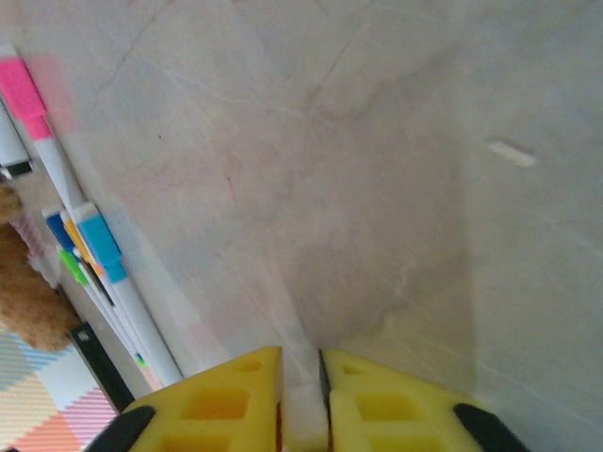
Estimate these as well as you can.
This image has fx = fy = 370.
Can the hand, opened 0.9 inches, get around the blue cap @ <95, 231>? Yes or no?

yes

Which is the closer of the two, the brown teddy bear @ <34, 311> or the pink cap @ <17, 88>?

the pink cap

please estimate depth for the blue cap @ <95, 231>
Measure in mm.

181 millimetres

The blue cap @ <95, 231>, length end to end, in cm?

3.6 centimetres

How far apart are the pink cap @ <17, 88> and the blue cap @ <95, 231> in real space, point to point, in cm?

7.2 centimetres

